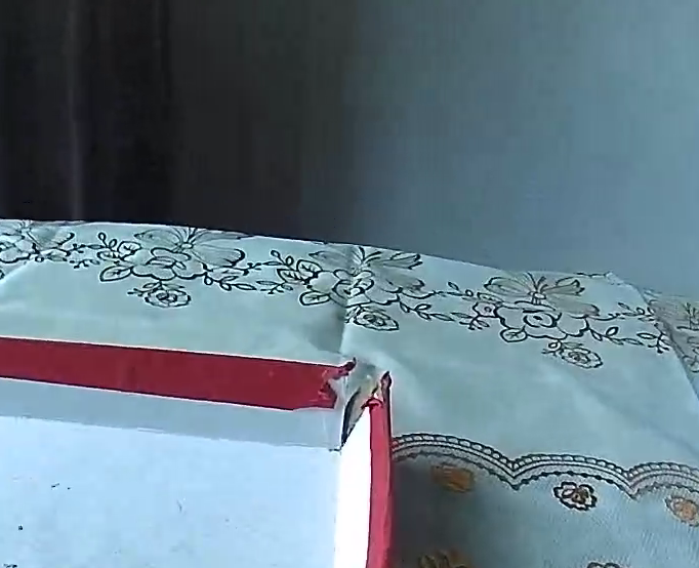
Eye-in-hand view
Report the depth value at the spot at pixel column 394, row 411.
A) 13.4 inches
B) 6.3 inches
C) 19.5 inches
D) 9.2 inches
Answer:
A
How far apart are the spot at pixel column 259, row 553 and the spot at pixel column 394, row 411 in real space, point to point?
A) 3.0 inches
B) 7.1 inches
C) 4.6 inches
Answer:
C
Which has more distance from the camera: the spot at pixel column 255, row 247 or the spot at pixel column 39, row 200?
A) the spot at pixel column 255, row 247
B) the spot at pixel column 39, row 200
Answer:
B
